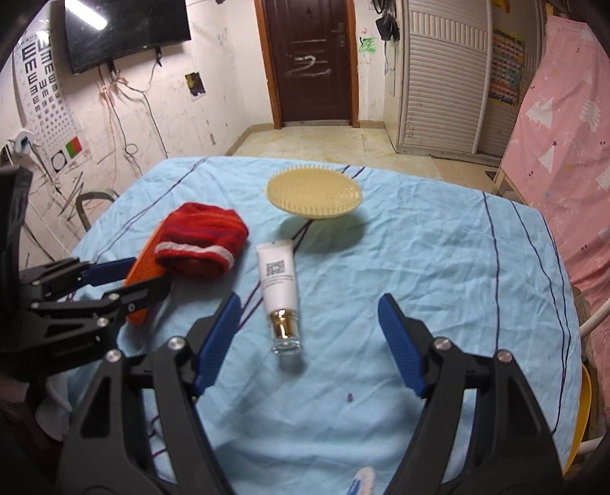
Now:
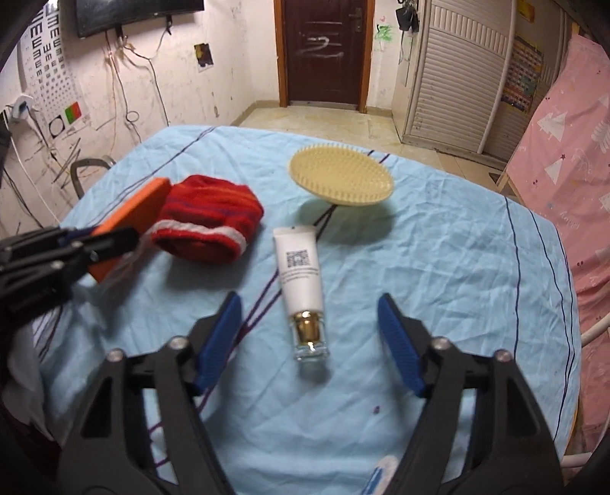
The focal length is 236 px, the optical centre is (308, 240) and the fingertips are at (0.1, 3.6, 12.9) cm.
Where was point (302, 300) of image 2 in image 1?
[278, 301]
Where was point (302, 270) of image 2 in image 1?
[278, 277]
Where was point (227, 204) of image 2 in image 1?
[216, 226]
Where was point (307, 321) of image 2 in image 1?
[282, 319]
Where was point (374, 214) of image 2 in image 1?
[347, 224]
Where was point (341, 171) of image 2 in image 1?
[313, 189]
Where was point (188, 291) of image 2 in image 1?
[187, 303]
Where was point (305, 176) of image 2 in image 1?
[279, 197]
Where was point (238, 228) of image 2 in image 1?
[226, 246]
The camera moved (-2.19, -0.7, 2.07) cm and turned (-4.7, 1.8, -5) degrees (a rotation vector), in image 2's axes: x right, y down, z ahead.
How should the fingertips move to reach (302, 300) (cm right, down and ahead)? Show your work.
Match in image 1: (278, 301)
Lens distortion: small
With the camera's turn undone = (278, 301) rotated by (4.7, -1.8, 5) degrees = (267, 278)
Shift in x = 267 - 302 = -35 px
Pixels from centre = 267 - 308 = -41 px
Depth = (focal length * move right - pixels from centre * move ahead) / shift = (236 * (-2.19) - (-41) * 2.07) / (-35) = (-516.84 - (-84.87)) / (-35) = -431.97 / (-35) = 12.3 cm
Right of the camera = (x - centre x) * depth / focal length = (302 - 308) * 12.3 / 236 = -0.3 cm
Down from the camera = (y - centre y) * depth / focal length = (300 - 240) * 12.3 / 236 = 3.1 cm
From the fingertips = (right, down, depth) - fingertips = (-0.3, 3.1, 12.3) - (0.1, 3.6, 12.9) = (-0.4, -0.5, -0.6) cm
Between the fingers? yes
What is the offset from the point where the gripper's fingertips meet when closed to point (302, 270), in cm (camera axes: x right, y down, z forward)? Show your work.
Match in image 1: (278, 277)
Lens distortion: small
With the camera's turn undone = (278, 277) rotated by (4.7, -1.8, 5) degrees = (268, 254)
Shift in x = 268 - 302 = -34 px
Pixels from centre = 268 - 308 = -40 px
Depth = (focal length * move right - pixels from centre * move ahead) / shift = (236 * (-2.19) - (-40) * 2.07) / (-34) = (-516.84 - (-82.8)) / (-34) = -434.04 / (-34) = 12.8 cm
Right of the camera = (x - centre x) * depth / focal length = (302 - 308) * 12.8 / 236 = -0.3 cm
Down from the camera = (y - centre y) * depth / focal length = (270 - 240) * 12.8 / 236 = 1.6 cm
From the fingertips = (right, down, depth) - fingertips = (-0.3, 1.6, 12.8) - (0.1, 3.6, 12.9) = (-0.4, -2.0, -0.1) cm
Between the fingers? no
